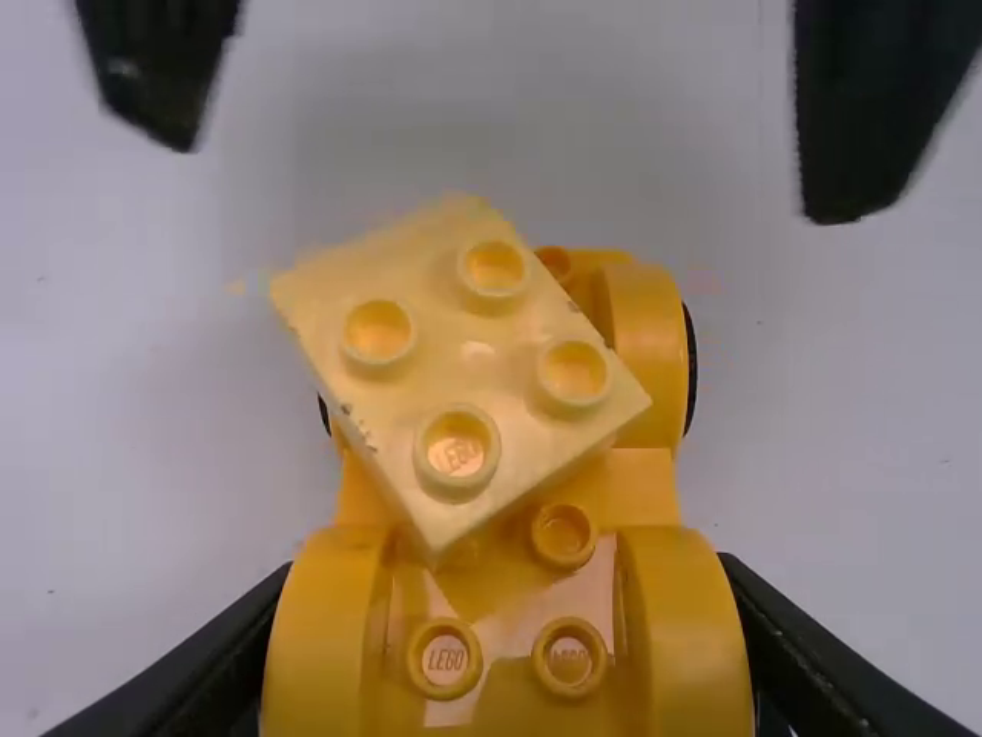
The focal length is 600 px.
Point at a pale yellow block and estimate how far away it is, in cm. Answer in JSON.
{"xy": [459, 384], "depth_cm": 7.2}
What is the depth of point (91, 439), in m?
0.12
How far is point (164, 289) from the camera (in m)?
0.13
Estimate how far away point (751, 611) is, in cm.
7.4
